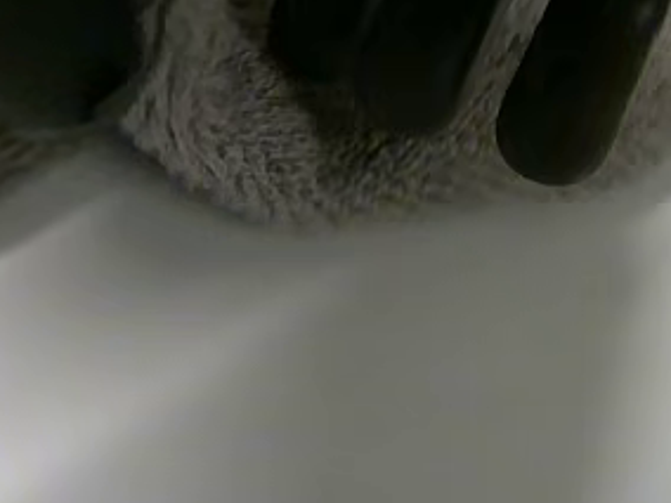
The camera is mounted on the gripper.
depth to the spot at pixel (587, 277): 0.154 meters
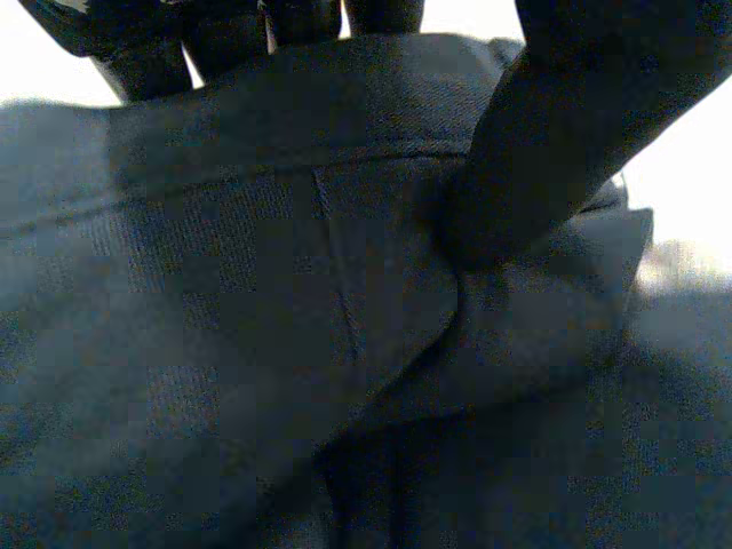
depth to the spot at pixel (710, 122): 0.364 meters
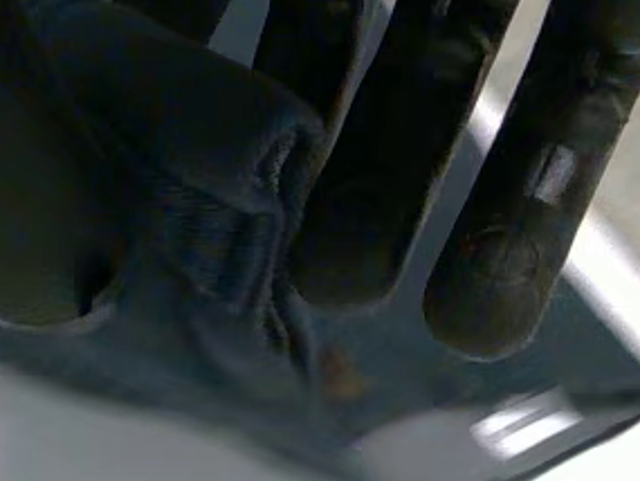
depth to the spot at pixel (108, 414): 0.221 meters
